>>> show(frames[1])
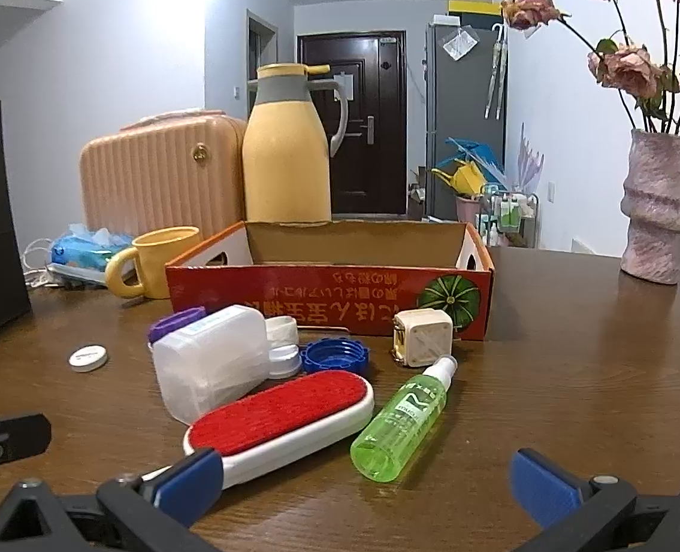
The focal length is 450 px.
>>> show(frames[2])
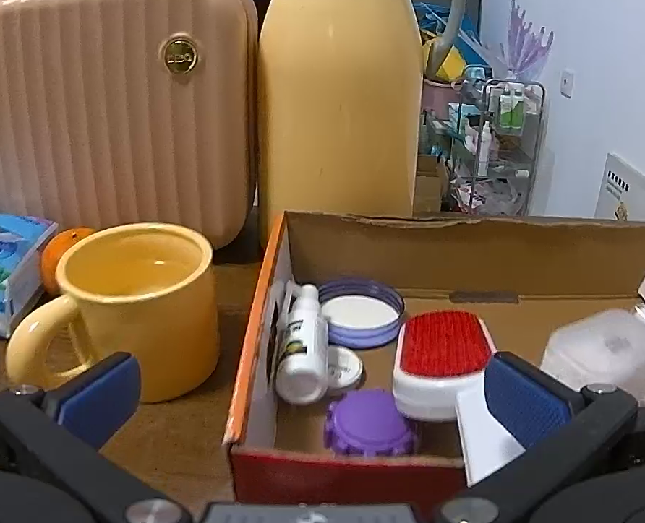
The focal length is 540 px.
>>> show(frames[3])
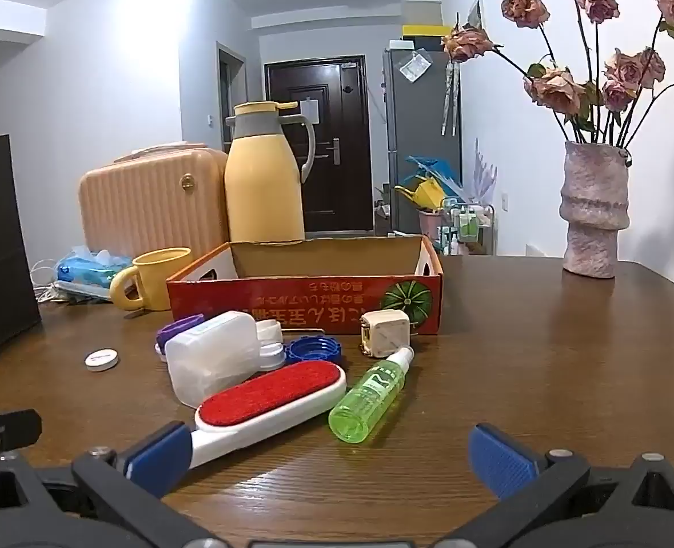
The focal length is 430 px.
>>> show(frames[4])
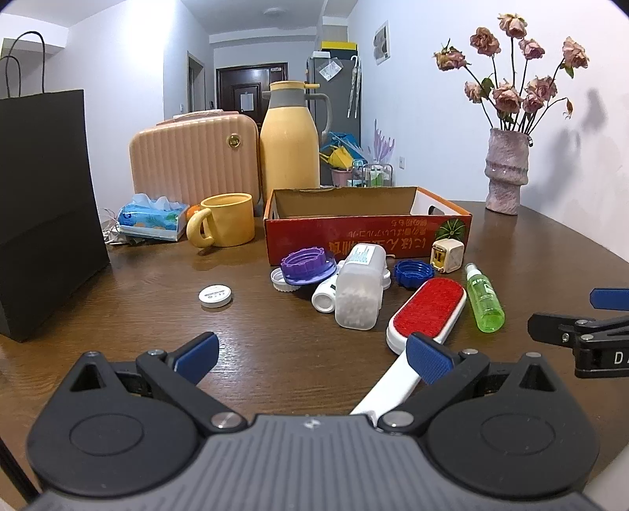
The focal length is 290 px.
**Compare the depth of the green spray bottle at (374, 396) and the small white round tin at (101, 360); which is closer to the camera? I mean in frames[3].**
The green spray bottle is nearer.

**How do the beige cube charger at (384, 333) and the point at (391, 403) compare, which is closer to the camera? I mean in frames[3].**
the point at (391, 403)

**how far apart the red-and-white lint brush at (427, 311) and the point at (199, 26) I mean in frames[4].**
Close to 180.2 inches.

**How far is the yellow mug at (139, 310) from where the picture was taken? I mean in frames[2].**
Its depth is about 10.8 inches.

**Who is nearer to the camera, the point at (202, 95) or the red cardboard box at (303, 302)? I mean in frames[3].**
That would be the red cardboard box at (303, 302).

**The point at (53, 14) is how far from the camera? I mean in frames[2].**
I'd say 13.6 inches.

